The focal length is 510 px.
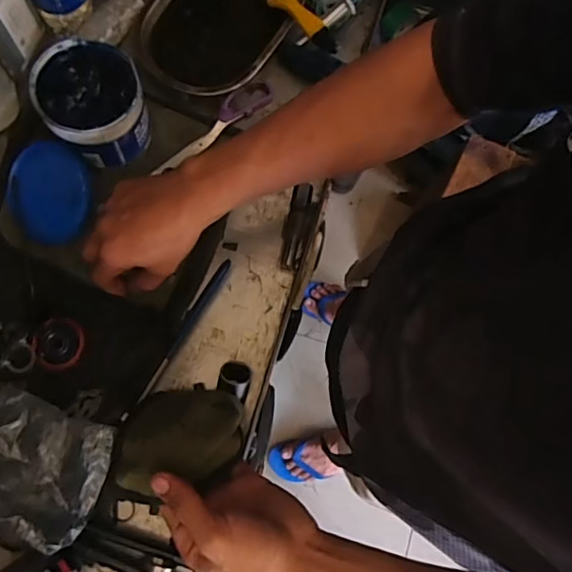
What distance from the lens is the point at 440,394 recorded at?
36.1 cm

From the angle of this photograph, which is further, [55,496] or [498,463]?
[55,496]

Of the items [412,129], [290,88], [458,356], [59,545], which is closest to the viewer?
[458,356]

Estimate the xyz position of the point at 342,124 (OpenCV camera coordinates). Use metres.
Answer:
(0.043, -0.123, 0.386)

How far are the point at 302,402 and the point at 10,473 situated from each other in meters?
0.897

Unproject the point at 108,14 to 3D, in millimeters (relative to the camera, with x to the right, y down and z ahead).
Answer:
(-199, -305, 559)

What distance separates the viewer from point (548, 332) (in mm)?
262

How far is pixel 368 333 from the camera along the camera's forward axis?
0.484 m

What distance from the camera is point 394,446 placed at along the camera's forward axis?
443 millimetres

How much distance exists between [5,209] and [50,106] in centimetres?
11.7

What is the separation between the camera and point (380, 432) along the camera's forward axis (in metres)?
0.457

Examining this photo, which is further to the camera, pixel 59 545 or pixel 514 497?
pixel 59 545

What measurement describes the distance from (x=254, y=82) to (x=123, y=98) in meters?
0.152

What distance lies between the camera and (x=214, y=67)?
0.575 meters

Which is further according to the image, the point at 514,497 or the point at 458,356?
the point at 458,356

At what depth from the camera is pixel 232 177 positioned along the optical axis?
0.420 meters

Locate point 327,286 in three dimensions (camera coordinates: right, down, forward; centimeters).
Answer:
(11.1, 0.0, 138.9)

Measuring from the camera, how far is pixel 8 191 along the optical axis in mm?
524

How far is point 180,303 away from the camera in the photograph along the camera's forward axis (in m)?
0.528

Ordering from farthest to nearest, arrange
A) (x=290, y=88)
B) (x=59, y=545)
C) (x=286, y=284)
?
(x=290, y=88) > (x=286, y=284) > (x=59, y=545)

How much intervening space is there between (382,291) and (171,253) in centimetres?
19.8

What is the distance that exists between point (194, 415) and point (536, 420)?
0.250 metres

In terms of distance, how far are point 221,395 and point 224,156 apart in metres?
0.208
